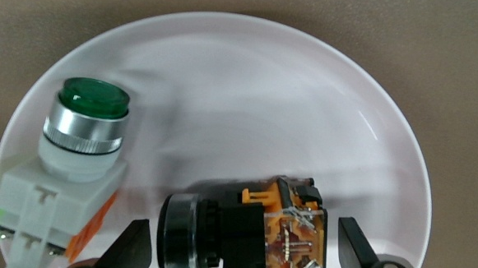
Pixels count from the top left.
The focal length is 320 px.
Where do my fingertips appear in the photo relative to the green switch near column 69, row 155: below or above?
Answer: In the photo, the fingertips are below the green switch near column 69, row 155.
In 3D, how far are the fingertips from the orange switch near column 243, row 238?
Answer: 4.0 centimetres, roughly.
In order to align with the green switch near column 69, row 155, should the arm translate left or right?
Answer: I'd say left.
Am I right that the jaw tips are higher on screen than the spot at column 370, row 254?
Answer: Yes.
